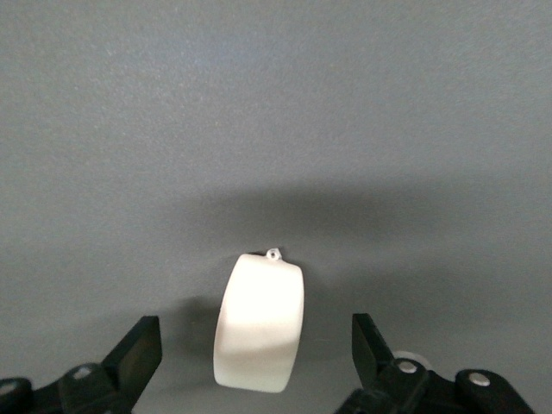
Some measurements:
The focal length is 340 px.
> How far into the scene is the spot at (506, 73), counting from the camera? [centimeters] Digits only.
16.8
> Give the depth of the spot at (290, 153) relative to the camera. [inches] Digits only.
6.6
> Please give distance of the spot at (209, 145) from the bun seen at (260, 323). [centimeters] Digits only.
8.8
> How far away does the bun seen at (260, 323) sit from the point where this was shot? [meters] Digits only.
0.145
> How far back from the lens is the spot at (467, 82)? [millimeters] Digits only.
167
